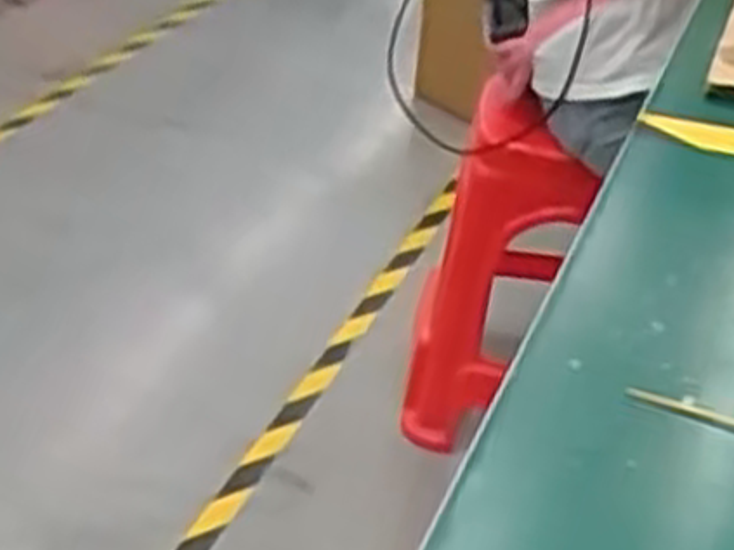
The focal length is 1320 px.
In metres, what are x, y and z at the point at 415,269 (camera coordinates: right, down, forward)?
(0.083, -0.007, 2.249)

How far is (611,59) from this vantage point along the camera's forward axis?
160.4 centimetres

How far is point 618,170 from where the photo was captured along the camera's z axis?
2.692ft

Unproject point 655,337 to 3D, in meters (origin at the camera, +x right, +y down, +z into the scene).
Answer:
(0.139, 0.031, 0.639)

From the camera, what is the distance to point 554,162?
1.72 meters

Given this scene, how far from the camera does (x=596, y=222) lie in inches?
29.45

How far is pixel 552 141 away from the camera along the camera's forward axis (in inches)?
67.24

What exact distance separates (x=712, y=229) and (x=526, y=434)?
0.26 metres

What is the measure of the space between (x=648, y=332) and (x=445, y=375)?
3.926ft

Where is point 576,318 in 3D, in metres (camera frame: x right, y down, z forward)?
(0.102, 0.022, 0.642)

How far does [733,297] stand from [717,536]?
19.4 centimetres

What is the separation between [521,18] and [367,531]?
70.2cm

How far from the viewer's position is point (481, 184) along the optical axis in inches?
69.98

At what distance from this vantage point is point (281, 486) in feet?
5.95

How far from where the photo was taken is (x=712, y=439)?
1.850 feet

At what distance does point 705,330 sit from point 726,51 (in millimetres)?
407

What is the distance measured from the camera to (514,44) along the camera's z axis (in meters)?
1.71
